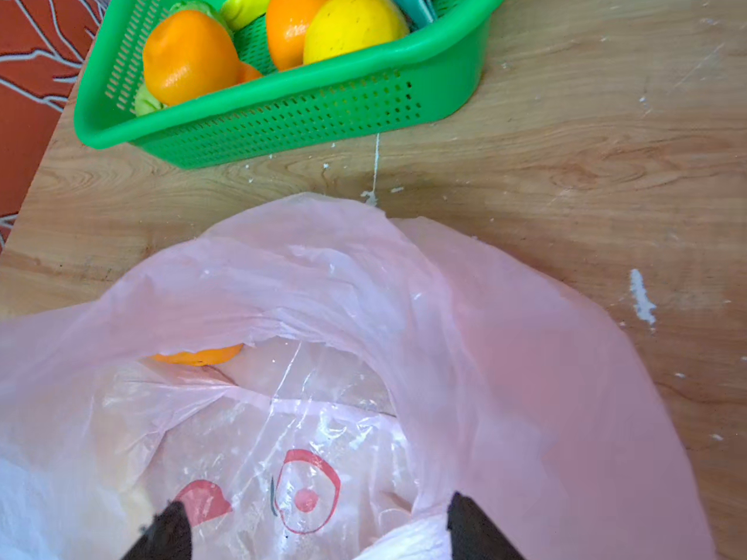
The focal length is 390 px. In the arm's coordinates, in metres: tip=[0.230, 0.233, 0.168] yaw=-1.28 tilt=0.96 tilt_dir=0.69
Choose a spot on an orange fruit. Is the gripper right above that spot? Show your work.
Orange fruit: pixel (191, 64)
Spot straight below the gripper: (413, 497)
Gap right in the image ≈ -0.128 m
Gap up in the image ≈ 0.266 m
Image right, in the arm's axes = (cos(yaw), sin(yaw)) = (cos(-1.28), sin(-1.28)) = (0.287, -0.958)
Image up, in the arm's axes = (-sin(yaw), cos(yaw)) = (0.958, 0.287)
Move = gap right * image right + gap up * image up = -0.128 * (0.287, -0.958) + 0.266 * (0.958, 0.287) = (0.218, 0.199) m
Target = tip + move = (0.230, 0.233) + (0.218, 0.199) = (0.448, 0.432) m
Distance to move = sqrt(0.218^2 + 0.199^2) = 0.295 m
Lined up (within 0.02 m)? 0.295 >= 0.02, so no
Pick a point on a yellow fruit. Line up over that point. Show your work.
Yellow fruit: pixel (360, 20)
Spot straight below the gripper: (413, 497)
Gap right in the image ≈ -0.007 m
Gap up in the image ≈ 0.257 m
Image right, in the arm's axes = (cos(yaw), sin(yaw)) = (cos(-1.28), sin(-1.28)) = (0.287, -0.958)
Image up, in the arm's axes = (-sin(yaw), cos(yaw)) = (0.958, 0.287)
Move = gap right * image right + gap up * image up = -0.007 * (0.287, -0.958) + 0.257 * (0.958, 0.287) = (0.244, 0.080) m
Target = tip + move = (0.230, 0.233) + (0.244, 0.080) = (0.474, 0.313) m
Distance to move = sqrt(0.244^2 + 0.080^2) = 0.257 m
Lined up already (within 0.02 m)? 0.257 >= 0.02, so no
